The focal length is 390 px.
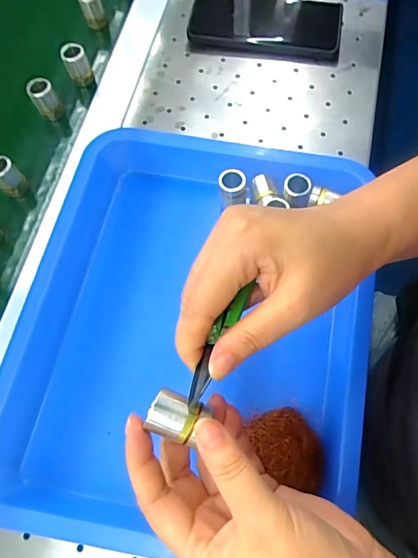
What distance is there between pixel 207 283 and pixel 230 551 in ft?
0.406

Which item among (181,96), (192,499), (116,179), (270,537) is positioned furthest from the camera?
(181,96)

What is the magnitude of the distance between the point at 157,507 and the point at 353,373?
179 mm

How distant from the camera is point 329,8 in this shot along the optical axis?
47.2cm

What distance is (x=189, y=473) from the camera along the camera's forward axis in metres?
0.207

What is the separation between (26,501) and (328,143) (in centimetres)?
39.6

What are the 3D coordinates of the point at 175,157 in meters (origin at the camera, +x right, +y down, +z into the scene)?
(-0.028, -0.106, 0.376)

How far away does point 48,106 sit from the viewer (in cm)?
43.7

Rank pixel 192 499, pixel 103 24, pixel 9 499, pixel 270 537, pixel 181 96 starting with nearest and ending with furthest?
1. pixel 270 537
2. pixel 192 499
3. pixel 9 499
4. pixel 181 96
5. pixel 103 24

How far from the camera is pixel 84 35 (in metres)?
0.502

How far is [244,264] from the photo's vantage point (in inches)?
7.26

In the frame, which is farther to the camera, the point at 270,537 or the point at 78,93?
the point at 78,93

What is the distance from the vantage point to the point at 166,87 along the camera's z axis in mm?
446

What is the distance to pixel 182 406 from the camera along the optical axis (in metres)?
0.193

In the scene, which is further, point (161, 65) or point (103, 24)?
point (103, 24)

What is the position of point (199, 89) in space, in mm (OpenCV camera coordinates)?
(-7, -193, 441)

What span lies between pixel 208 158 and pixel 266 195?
65 millimetres

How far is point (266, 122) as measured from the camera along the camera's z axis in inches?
16.28

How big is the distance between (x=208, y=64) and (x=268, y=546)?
1.498ft

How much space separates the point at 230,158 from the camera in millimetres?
362

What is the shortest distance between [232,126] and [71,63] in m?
0.176

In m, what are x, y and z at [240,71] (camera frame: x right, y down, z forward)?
(0.037, -0.216, 0.448)

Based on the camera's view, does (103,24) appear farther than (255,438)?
Yes
